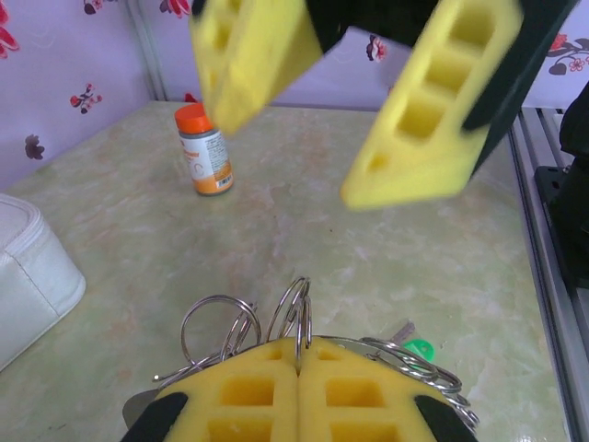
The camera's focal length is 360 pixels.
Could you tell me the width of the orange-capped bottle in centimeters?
5.1 cm

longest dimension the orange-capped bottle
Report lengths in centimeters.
11.4 cm

